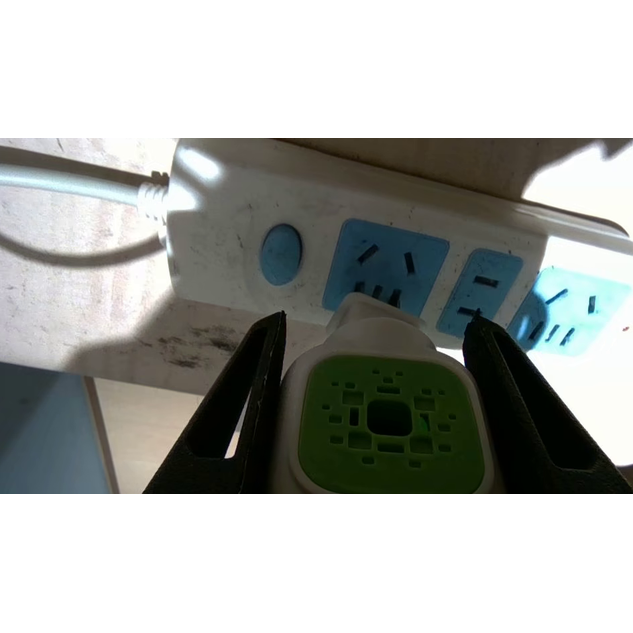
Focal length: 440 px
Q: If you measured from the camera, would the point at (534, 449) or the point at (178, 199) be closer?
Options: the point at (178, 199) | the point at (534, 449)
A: the point at (534, 449)
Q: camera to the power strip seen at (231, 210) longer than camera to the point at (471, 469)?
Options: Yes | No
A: Yes
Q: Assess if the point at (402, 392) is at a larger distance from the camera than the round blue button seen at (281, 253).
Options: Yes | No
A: No
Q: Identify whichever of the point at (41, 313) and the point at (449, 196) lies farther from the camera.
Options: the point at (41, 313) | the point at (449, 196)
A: the point at (41, 313)
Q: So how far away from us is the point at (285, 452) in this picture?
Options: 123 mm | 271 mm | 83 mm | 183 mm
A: 83 mm
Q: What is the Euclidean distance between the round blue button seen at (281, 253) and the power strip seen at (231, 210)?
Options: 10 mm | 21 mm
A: 21 mm
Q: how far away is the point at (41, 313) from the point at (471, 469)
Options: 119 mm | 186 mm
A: 186 mm
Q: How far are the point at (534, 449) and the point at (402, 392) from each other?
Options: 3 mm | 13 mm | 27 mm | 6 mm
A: 27 mm
